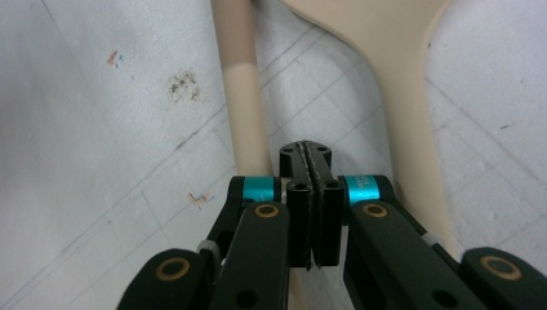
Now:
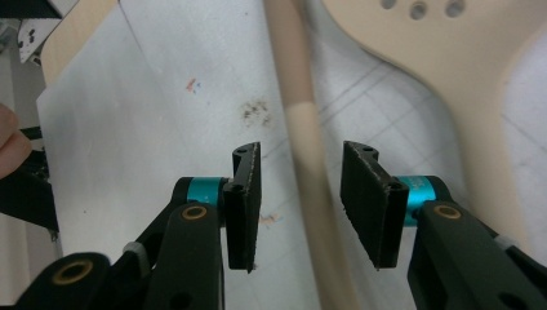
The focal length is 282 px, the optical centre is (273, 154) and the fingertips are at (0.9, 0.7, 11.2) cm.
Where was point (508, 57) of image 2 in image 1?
[430, 18]
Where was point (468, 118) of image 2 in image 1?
[393, 81]
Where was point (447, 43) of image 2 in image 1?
[374, 4]
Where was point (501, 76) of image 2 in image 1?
[423, 39]
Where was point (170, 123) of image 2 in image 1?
[91, 102]
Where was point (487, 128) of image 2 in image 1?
[410, 91]
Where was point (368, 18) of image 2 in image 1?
out of view
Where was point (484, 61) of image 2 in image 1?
[408, 23]
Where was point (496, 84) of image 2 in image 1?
[419, 47]
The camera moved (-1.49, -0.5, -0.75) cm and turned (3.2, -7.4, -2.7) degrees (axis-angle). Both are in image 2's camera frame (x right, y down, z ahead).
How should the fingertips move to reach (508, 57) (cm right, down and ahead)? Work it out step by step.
Same point in image 1: (430, 18)
Lens distortion: small
Corrected for the turn = (430, 18) rotated by (-3.2, 7.4, 2.7) degrees = (483, 35)
Parallax in x = 483 − 508 = -25 px
Pixels from centre = 483 − 273 = 210 px
Depth = (focal length × move right − pixels from centre × move ahead) ÷ parallax = (282 × (-1.49) − 210 × (-0.75)) ÷ (-25) = (-420.18 − (-157.5)) ÷ (-25) = -262.68 ÷ (-25) = 10.5 cm
Right of the camera ≈ 8.9 cm
Down from the camera ≈ -3.6 cm
From the fingertips = (right, down, depth) − fingertips = (8.9, -3.6, 10.5) − (0.9, 0.7, 11.2) = (8.0, -4.3, -0.7) cm
Between the fingers? no
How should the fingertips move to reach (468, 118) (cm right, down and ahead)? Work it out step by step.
Same point in image 1: (393, 81)
Lens distortion: small
Corrected for the turn = (393, 81) rotated by (-3.2, 7.4, 2.7) degrees = (440, 100)
Parallax in x = 440 − 468 = -28 px
Pixels from centre = 440 − 273 = 167 px
Depth = (focal length × move right − pixels from centre × move ahead) ÷ parallax = (282 × (-1.49) − 167 × (-0.75)) ÷ (-28) = (-420.18 − (-125.25)) ÷ (-28) = -294.93 ÷ (-28) = 10.5 cm
Right of the camera ≈ 7.4 cm
Down from the camera ≈ -1.4 cm
From the fingertips = (right, down, depth) − fingertips = (7.4, -1.4, 10.5) − (0.9, 0.7, 11.2) = (6.5, -2.1, -0.7) cm
Between the fingers? no
